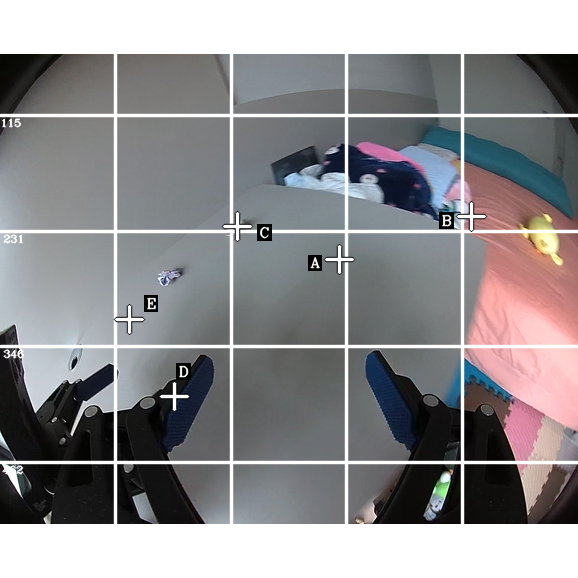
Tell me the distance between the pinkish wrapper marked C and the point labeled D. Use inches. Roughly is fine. 12
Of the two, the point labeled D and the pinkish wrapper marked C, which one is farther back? pinkish wrapper marked C
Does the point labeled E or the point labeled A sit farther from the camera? point labeled E
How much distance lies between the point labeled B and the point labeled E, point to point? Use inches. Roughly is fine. 43
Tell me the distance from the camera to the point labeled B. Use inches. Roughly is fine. 24
